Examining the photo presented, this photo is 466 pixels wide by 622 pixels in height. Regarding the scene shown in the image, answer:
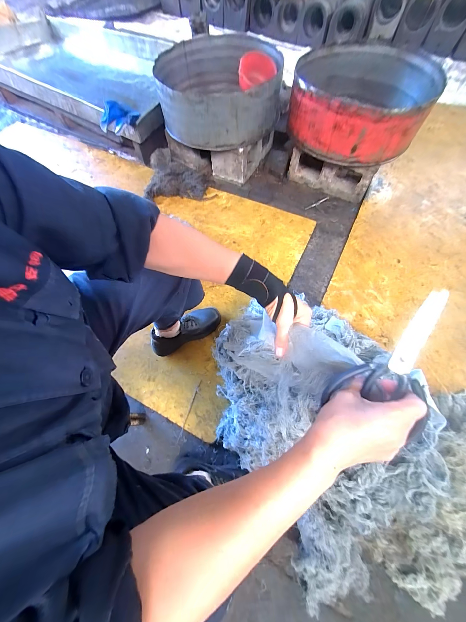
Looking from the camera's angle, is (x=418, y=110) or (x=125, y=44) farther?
(x=125, y=44)

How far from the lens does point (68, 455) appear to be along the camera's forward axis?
0.193 m

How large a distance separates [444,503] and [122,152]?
1928mm

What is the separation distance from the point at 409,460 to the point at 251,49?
1.630 m

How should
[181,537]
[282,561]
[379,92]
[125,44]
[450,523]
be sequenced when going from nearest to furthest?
[181,537] → [450,523] → [282,561] → [379,92] → [125,44]

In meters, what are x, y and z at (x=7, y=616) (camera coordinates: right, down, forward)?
(-0.131, 0.178, 0.133)

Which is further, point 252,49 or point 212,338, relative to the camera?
point 252,49

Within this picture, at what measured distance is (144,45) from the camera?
144.8cm

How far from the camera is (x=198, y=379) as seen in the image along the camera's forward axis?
0.788 metres

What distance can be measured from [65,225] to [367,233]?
1.111 metres

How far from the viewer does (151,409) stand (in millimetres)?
760

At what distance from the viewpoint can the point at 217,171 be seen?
116.7cm

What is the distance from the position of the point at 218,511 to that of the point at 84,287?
396mm

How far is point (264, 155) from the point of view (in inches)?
47.58

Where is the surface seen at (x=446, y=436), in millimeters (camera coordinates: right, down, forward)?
(555, 326, 594)

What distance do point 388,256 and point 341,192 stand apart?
1.262 feet

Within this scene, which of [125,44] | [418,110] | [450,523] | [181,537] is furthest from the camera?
[125,44]

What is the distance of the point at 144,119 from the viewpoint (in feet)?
3.711

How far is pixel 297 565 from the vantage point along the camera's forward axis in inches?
21.58

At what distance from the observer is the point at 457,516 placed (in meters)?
0.527

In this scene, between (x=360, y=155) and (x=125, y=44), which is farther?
(x=125, y=44)

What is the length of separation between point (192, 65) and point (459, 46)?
1900 millimetres

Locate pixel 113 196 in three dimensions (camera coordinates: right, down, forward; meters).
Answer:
(-0.145, -0.139, 0.277)
